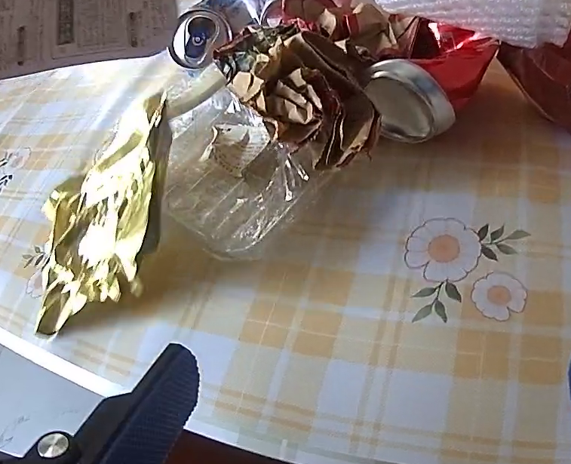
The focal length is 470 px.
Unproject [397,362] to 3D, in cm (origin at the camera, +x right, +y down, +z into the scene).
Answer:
(4.8, 5.9, 19.9)

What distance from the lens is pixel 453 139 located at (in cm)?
27.2

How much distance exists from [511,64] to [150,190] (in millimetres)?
214

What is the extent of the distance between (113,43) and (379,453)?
0.21 m

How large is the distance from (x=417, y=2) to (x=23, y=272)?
13.11 inches

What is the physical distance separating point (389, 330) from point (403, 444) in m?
0.06

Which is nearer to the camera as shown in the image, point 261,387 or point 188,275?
point 261,387

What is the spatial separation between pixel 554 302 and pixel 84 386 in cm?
25.9

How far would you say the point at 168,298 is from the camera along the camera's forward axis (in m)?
0.26

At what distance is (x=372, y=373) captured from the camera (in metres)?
0.20

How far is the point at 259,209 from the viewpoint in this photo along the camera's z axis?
0.28 meters

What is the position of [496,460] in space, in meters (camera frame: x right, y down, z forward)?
(0.081, 0.095, 0.158)

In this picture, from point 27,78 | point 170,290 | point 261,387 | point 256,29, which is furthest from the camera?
point 27,78

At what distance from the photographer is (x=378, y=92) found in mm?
246

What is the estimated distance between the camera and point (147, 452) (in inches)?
3.49

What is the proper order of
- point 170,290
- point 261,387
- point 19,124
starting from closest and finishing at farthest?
point 261,387
point 170,290
point 19,124

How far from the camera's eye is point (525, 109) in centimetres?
27.1

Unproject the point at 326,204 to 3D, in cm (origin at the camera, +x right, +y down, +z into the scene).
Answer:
(2.3, -1.6, 26.8)

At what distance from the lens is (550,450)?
152 millimetres

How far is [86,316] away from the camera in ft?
0.88

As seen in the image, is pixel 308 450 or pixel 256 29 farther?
pixel 256 29

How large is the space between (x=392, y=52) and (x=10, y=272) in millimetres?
322

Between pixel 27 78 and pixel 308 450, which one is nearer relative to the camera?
pixel 308 450
